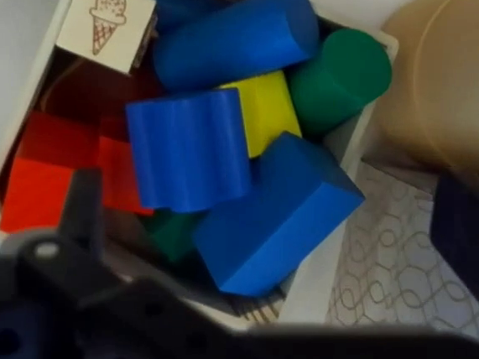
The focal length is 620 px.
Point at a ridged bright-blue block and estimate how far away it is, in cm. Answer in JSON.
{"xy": [188, 133], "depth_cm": 22.9}
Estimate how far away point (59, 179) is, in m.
0.23
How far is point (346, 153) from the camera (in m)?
0.26
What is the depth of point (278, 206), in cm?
24.1
